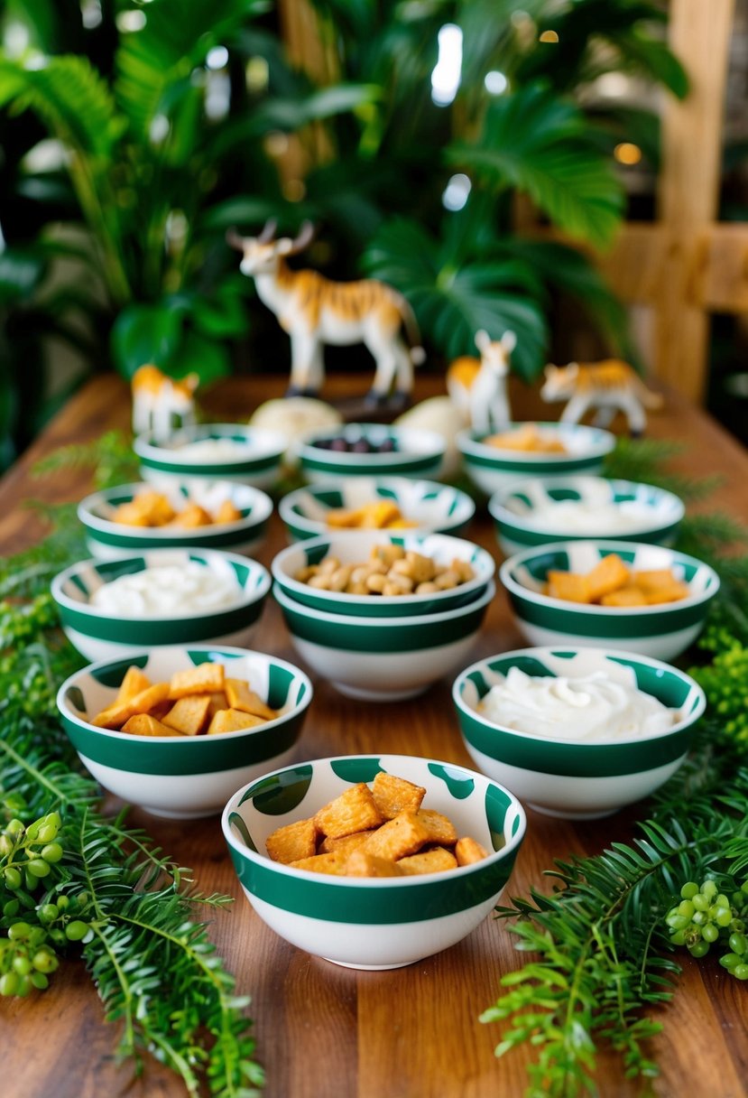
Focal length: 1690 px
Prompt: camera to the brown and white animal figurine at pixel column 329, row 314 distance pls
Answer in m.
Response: It's about 1.424 meters away.

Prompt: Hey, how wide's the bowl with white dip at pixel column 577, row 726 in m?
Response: Around 0.112 meters across.

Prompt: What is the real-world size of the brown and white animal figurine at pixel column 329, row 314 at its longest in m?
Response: Approximately 0.197 meters.

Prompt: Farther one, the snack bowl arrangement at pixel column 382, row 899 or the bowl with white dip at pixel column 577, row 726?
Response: The bowl with white dip lies farther out.

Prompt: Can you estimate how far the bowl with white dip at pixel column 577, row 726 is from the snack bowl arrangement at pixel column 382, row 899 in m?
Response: ~0.166 meters

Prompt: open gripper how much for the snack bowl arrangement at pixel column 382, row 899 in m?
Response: 0.117 meters

